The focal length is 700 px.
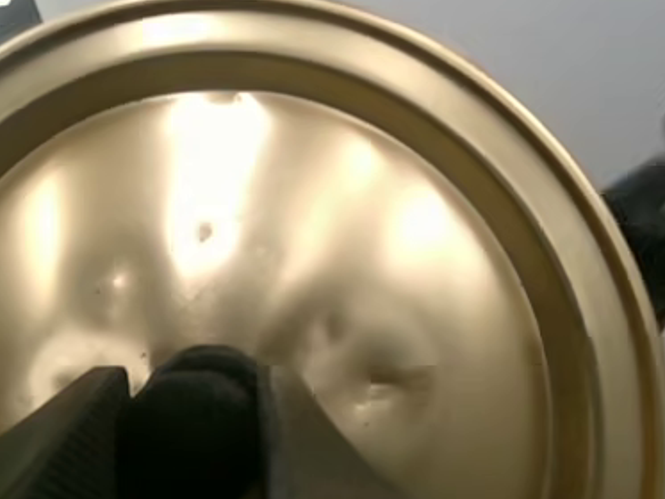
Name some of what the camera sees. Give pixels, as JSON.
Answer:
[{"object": "lid", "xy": [223, 189]}]

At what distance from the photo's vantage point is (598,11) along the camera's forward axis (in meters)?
0.545

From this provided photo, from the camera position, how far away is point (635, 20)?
54.0cm

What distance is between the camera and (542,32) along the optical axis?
0.562 m

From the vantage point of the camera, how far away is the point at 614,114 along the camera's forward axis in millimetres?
570

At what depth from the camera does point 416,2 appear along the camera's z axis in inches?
22.87

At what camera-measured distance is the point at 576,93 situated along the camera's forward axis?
0.572 meters

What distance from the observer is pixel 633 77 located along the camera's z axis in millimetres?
555

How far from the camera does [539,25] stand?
0.561 meters
